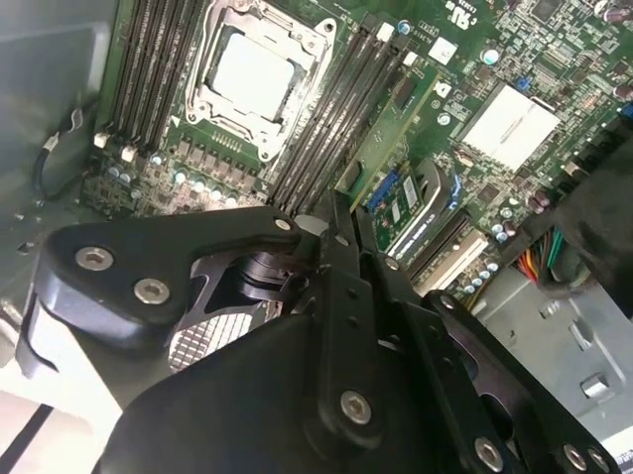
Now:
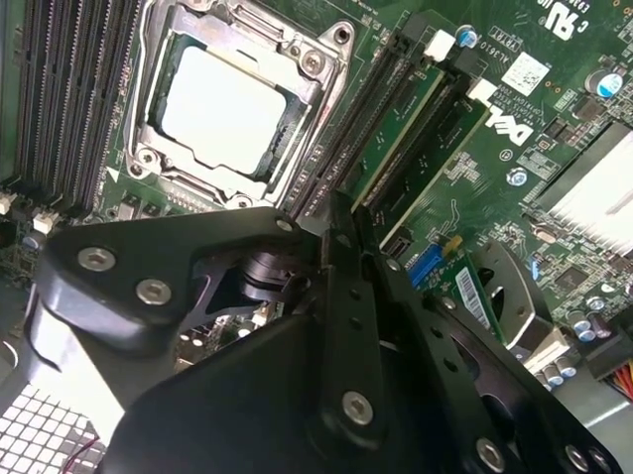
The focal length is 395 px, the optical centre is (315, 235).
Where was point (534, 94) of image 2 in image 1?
[449, 63]
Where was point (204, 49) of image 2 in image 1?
[244, 35]
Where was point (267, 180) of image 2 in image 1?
[280, 123]
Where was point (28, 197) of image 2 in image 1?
[119, 136]
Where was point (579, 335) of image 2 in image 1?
[497, 237]
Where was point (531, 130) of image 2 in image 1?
[450, 87]
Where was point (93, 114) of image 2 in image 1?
[167, 79]
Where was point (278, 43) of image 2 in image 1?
[289, 31]
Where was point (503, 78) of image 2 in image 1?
[429, 53]
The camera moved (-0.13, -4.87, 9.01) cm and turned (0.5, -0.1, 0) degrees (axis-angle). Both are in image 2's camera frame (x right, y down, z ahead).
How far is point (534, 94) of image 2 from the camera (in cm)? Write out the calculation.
In image 1: (449, 63)
Lens distortion: small
With the camera's turn undone = (449, 63) rotated by (-0.5, 0.1, 0) degrees = (449, 67)
Parallax in x = 449 - 534 = -85 px
Pixels from centre = 449 - 315 = 134 px
Depth = (focal length * move right - pixels from centre * move ahead) / parallax = (395 * (-0.13) - 134 * 9.01) / (-85) = (-51.35 - 1207.34) / (-85) = -1258.69 / (-85) = 14.8 cm
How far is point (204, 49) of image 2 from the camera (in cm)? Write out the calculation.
In image 1: (244, 35)
Lens distortion: small
With the camera's turn undone = (244, 35) rotated by (-0.5, 0.1, 0) degrees = (245, 39)
Parallax in x = 245 - 204 = 41 px
Pixels from centre = 245 - 315 = -70 px
Depth = (focal length * move right - pixels from centre * move ahead) / parallax = (395 * (-0.13) - (-70) * 9.01) / 41 = (-51.35 - (-630.7)) / 41 = 579.35 / 41 = 14.1 cm
